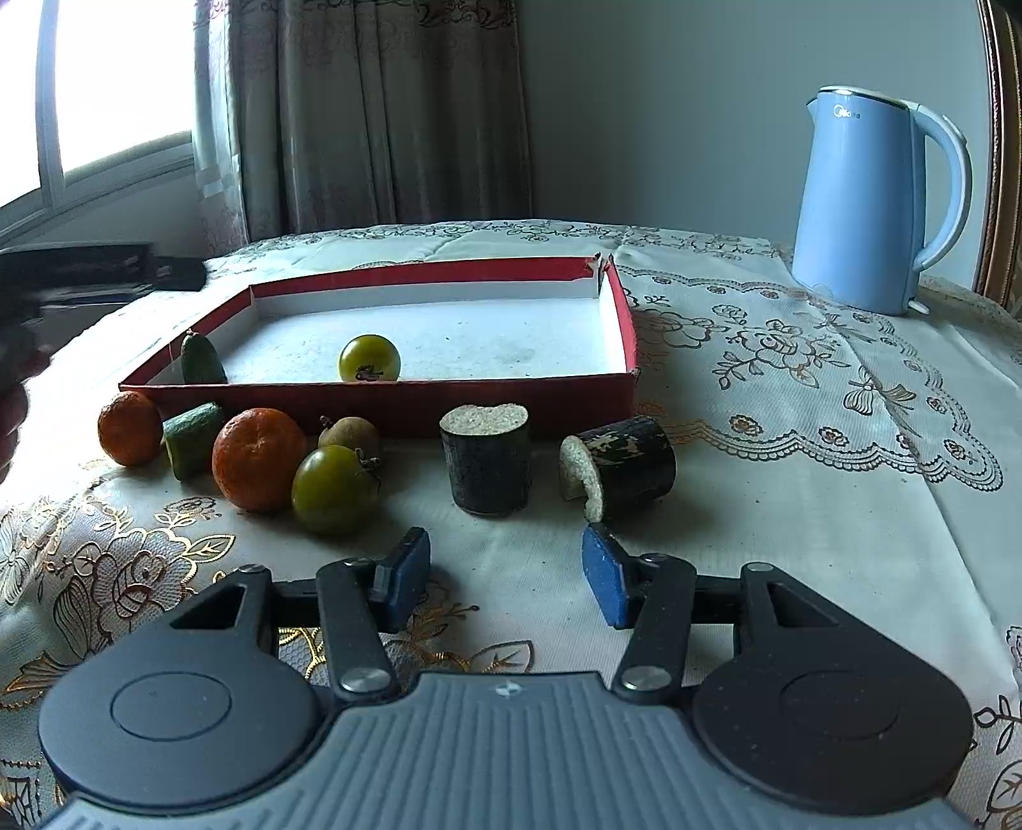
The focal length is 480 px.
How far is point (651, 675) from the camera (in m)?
0.057
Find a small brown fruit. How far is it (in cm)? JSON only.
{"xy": [348, 435], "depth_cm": 19.6}
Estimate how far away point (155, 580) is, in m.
0.140
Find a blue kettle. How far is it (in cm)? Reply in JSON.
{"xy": [874, 198], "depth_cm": 31.8}
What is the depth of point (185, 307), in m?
0.474
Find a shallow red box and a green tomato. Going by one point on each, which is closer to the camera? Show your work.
Shallow red box: pixel (396, 399), depth ~ 21.3 cm
Green tomato: pixel (368, 359), depth ~ 24.7 cm
Depths: 21.3 < 24.7
Closer: shallow red box
